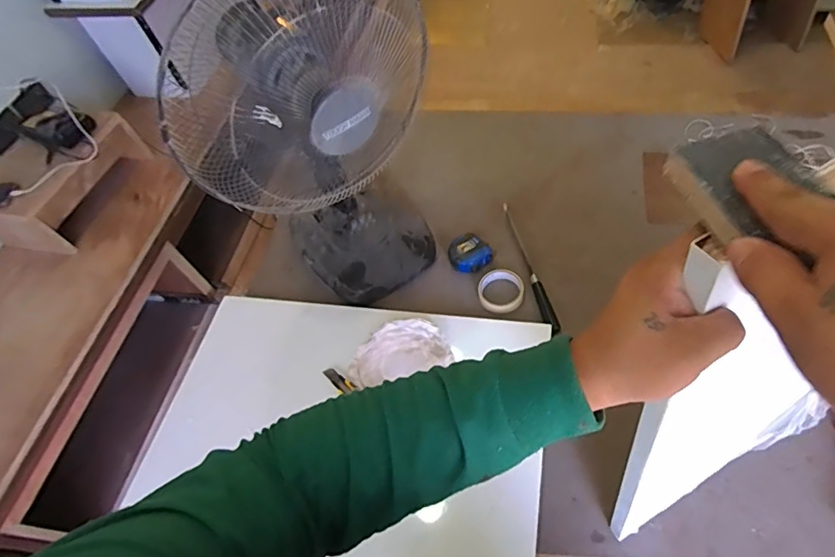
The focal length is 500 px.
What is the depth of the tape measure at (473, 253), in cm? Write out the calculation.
Edge pixels: (447, 253), (493, 253)
True size ≈ 9.5 cm
Apparent size = 493 - 447 = 46 px
Distance from the camera = focal length · true size / apparent size = 500 · 9.5 / 46 = 103.3 cm
